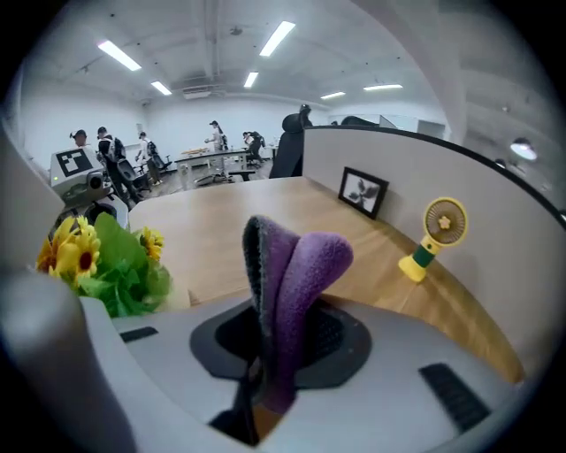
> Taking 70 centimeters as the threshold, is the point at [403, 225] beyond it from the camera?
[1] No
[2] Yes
1
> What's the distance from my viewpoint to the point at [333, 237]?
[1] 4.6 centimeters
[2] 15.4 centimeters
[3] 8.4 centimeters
3
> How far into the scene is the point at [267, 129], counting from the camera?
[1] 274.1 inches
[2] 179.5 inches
2
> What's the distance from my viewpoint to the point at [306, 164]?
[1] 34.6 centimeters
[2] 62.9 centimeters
2
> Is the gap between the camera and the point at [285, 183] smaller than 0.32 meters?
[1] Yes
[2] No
2
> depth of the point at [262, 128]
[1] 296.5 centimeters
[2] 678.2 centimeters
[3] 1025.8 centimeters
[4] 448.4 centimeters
4
